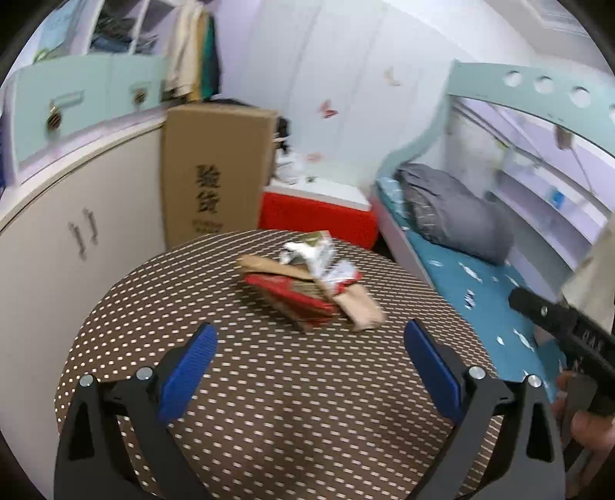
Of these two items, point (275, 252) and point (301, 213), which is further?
point (301, 213)

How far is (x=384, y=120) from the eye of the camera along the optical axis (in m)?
1.372

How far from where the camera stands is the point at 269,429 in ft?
0.531

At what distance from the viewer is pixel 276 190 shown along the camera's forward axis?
133.2cm

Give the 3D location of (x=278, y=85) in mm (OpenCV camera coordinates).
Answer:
(-195, -1078, 1195)

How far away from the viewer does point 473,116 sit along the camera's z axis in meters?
1.262

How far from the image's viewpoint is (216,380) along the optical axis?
0.185 m

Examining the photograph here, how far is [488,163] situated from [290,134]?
1.720 meters

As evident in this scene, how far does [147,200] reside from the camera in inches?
30.41

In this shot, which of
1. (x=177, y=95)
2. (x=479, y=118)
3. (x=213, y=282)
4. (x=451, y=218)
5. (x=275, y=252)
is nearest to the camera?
(x=213, y=282)

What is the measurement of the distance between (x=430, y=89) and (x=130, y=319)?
1.918 meters

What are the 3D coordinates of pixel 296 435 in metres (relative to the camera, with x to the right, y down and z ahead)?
(-0.012, 0.156, 0.163)

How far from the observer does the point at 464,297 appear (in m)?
0.887

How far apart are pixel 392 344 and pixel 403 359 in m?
0.025

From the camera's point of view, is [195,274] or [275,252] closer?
[195,274]

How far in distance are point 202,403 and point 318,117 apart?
5.224ft

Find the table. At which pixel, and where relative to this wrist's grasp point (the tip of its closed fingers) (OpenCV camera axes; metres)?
(270, 403), offset (-0.035, 0.098, 0.052)

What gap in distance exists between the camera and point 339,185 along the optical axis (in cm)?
160.3
